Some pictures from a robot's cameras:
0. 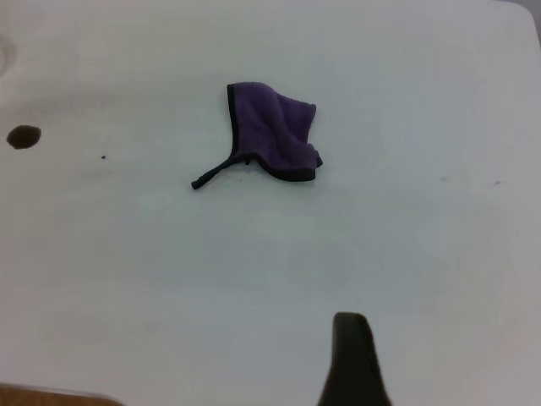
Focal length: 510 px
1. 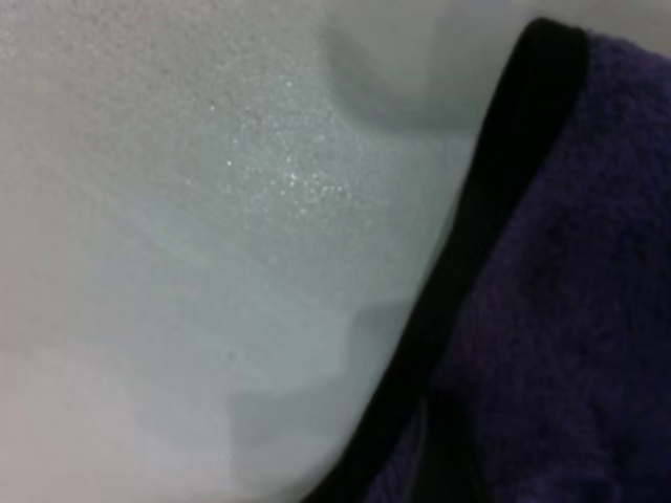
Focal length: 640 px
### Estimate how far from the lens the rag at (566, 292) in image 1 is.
approx. 118 mm

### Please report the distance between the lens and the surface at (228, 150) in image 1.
approx. 124 mm

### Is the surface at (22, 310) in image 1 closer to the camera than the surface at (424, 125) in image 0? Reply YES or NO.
YES

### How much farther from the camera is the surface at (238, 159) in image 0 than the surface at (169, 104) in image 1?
433 mm

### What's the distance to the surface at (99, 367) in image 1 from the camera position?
approx. 134 mm

